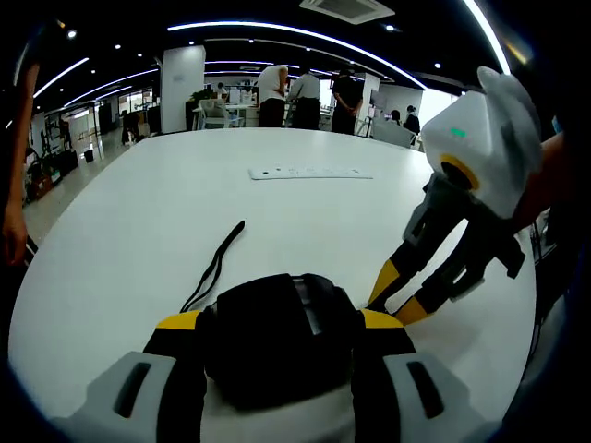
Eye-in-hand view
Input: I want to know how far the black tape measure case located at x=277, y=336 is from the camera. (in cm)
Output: 6.9 centimeters
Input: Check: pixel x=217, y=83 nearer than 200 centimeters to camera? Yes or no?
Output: No
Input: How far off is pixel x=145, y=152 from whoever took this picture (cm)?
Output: 47.9 centimeters
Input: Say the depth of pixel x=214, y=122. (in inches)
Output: 90.1 inches
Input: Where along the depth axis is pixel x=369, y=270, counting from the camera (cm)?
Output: 19.9 centimeters
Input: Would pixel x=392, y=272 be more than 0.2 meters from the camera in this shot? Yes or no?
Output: No
